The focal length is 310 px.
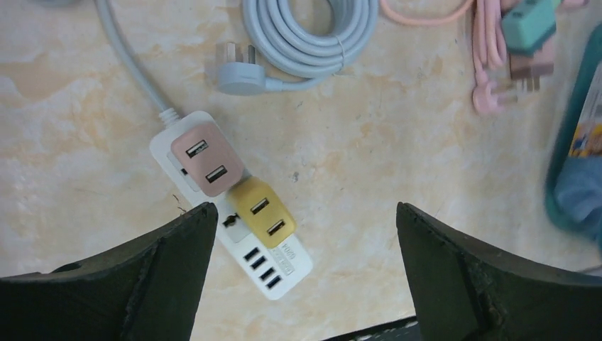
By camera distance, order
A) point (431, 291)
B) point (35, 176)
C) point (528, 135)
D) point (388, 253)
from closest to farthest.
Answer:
point (431, 291), point (35, 176), point (388, 253), point (528, 135)

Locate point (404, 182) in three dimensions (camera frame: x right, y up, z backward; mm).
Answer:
(104, -12, -324)

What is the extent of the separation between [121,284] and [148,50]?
0.212 meters

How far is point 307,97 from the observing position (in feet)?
0.914

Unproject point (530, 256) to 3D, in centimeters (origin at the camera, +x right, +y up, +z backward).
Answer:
(30.1, -11.5, -40.6)

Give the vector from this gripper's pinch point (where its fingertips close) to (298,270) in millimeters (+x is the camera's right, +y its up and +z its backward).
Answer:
(-6, -63, -104)

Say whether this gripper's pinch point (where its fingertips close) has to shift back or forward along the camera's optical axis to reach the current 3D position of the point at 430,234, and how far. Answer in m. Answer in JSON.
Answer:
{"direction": "back", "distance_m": 0.041}

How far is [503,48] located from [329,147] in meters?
0.224

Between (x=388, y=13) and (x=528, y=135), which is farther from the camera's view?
(x=528, y=135)

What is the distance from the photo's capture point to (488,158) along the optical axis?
365 millimetres

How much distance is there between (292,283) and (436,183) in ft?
0.638

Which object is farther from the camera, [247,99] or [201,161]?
[247,99]

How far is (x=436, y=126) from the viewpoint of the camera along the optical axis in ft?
1.095

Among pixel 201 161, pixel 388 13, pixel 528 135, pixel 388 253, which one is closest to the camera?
pixel 201 161

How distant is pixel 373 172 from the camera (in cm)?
30.9

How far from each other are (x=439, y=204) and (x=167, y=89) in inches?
11.67

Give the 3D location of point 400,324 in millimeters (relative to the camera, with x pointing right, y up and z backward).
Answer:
(105, -170, -336)

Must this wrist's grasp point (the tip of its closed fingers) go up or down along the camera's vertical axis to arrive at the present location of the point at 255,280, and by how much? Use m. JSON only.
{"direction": "down", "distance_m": 0.068}

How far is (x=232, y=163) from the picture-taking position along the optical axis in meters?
0.181

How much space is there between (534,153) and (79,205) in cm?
49.6

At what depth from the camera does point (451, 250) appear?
0.093 metres

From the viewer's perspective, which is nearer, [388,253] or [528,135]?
[388,253]

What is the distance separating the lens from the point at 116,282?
0.231 ft

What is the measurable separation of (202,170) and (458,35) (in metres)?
0.315

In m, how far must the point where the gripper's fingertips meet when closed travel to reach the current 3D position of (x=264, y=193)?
0.051

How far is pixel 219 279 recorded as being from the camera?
0.861 ft

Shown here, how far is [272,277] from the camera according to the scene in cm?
24.7
